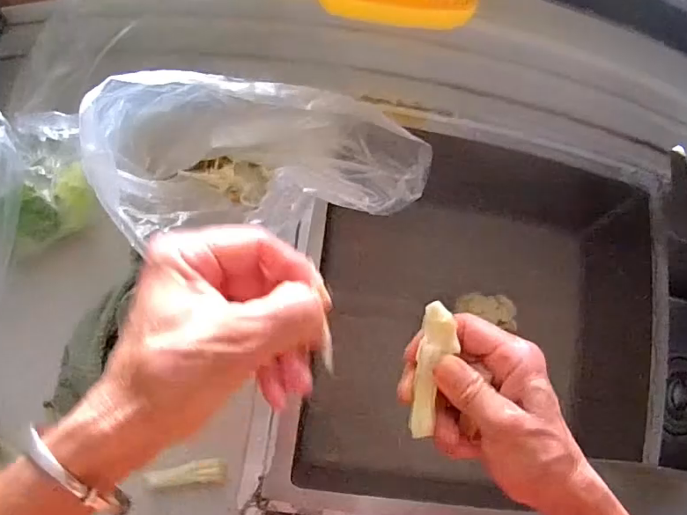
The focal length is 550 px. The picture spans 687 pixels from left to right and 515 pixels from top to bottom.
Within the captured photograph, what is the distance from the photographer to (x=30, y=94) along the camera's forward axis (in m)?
0.47

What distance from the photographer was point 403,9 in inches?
17.62

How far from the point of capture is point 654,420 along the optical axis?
1.614 ft

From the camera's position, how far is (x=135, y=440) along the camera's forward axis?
192 mm

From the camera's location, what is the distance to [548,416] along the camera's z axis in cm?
26.4

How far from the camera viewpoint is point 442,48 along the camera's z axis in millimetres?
571

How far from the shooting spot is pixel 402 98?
0.57 metres

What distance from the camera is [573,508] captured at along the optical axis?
25.9cm

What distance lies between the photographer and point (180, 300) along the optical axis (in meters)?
0.20
